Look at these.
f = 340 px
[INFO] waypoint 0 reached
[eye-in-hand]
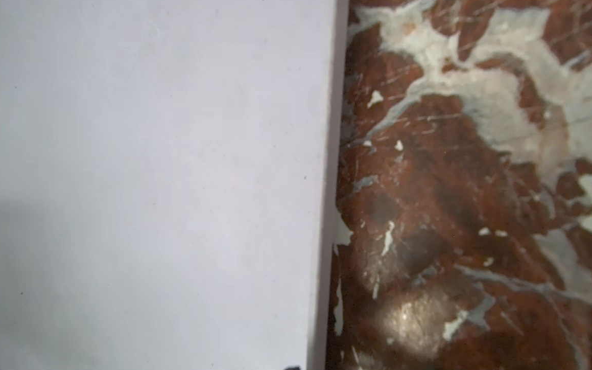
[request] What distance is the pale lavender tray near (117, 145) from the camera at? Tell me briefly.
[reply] 169 millimeters, roughly.
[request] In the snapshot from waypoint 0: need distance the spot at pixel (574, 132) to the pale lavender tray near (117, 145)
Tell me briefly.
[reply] 171 millimeters
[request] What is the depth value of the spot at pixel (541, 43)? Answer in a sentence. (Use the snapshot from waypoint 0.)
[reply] That's 66 millimeters.
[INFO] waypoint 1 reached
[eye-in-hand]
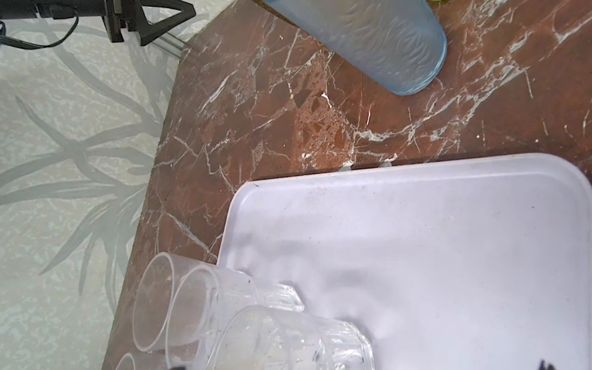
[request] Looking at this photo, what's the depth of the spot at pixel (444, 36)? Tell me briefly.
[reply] 274 millimeters, roughly.
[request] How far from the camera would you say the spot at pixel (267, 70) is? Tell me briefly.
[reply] Depth: 510 millimeters.
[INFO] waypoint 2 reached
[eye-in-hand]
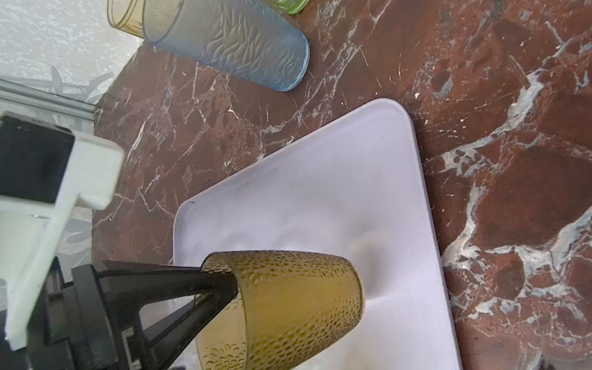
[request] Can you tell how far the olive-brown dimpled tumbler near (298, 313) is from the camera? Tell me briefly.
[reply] About 218 millimeters from the camera.
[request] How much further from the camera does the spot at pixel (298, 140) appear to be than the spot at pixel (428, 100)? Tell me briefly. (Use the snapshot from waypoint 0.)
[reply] 25 millimeters behind.
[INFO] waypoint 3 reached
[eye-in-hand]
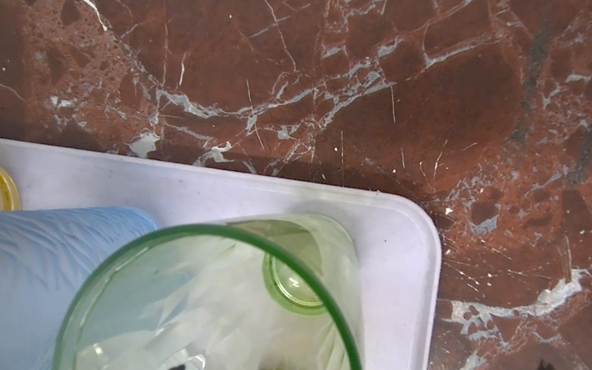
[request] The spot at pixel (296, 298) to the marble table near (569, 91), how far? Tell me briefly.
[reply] approx 213 millimeters
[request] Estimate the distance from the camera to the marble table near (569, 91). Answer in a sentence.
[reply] The depth is 190 millimeters.
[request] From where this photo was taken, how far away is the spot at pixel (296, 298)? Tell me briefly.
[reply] About 229 millimeters from the camera.
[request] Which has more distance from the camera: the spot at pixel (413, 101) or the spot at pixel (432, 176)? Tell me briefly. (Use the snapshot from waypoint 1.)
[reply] The spot at pixel (413, 101), I'd say.
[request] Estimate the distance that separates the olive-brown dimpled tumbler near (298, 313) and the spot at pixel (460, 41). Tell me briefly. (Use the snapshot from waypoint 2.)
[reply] 225 millimeters
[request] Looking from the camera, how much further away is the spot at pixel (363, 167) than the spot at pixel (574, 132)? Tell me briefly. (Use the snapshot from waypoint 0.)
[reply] About 33 millimeters.
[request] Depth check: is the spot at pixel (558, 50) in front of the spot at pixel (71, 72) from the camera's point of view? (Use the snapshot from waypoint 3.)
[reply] yes
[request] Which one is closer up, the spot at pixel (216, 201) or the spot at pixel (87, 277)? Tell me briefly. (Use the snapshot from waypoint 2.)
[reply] The spot at pixel (87, 277), by the look of it.
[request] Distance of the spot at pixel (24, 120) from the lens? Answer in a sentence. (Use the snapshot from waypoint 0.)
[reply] I'd say 224 millimeters.
